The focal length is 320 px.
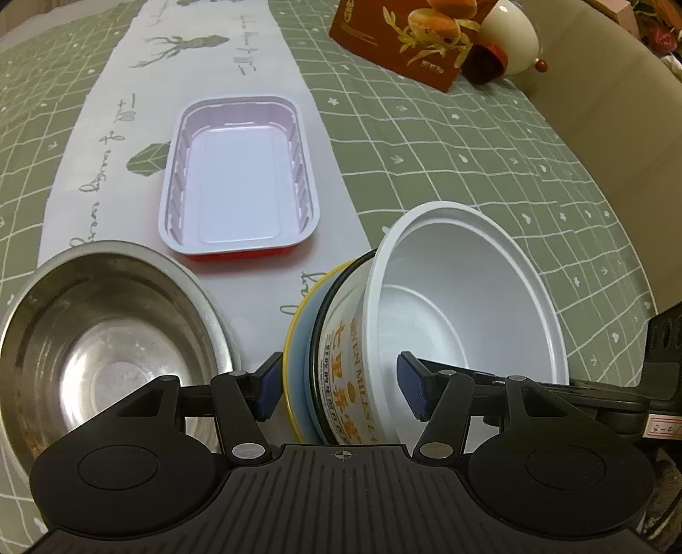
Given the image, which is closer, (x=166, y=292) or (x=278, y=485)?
(x=278, y=485)

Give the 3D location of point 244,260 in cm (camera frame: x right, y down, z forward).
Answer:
(-7.4, -1.7, 23.1)

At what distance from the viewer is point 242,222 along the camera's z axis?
0.244m

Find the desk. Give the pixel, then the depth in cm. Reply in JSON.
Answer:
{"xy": [490, 141], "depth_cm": 40.6}

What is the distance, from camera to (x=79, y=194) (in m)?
0.214

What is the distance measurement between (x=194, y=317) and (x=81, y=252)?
87mm

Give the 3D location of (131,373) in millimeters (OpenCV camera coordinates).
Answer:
(-141, 60, 175)

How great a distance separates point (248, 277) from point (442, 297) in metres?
0.135

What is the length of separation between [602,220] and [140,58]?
0.806 metres

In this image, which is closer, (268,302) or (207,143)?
(268,302)

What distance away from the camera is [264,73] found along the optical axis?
346mm

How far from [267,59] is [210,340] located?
0.406m

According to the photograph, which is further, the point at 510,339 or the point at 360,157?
the point at 360,157

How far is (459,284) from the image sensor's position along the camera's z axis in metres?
0.189

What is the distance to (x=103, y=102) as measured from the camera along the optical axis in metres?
0.268

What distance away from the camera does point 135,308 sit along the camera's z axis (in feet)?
0.591

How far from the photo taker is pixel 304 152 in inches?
9.83

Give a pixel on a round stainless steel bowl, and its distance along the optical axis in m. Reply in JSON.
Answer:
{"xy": [102, 337], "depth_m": 0.174}

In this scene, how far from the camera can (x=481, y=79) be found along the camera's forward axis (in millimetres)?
497
